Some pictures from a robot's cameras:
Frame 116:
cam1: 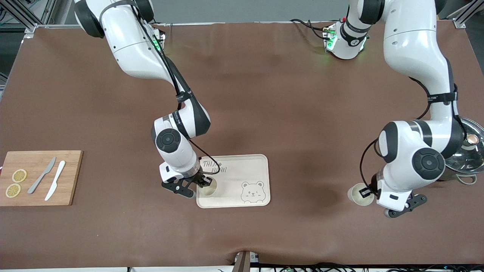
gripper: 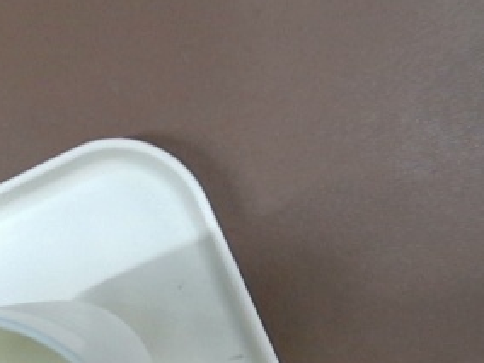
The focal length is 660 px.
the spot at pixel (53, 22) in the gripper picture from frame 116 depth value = 233 millimetres
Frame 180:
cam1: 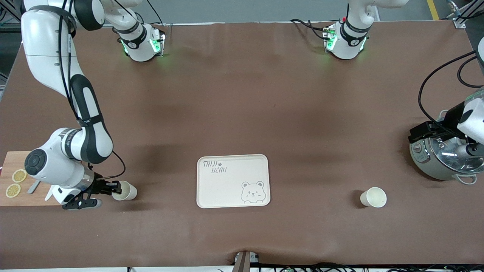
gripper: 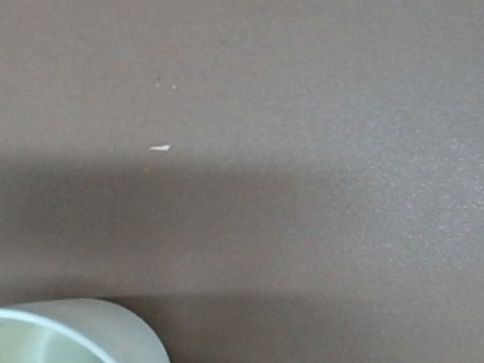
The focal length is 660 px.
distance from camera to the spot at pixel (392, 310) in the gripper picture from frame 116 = 220 millimetres
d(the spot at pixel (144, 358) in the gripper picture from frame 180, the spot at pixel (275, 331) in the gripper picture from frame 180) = 57 millimetres
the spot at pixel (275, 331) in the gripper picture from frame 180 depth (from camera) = 215 millimetres
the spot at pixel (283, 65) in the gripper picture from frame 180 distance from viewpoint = 217 millimetres
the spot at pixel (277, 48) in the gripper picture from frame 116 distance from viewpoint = 227 millimetres
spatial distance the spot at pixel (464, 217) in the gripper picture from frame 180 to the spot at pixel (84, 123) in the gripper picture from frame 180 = 127 millimetres
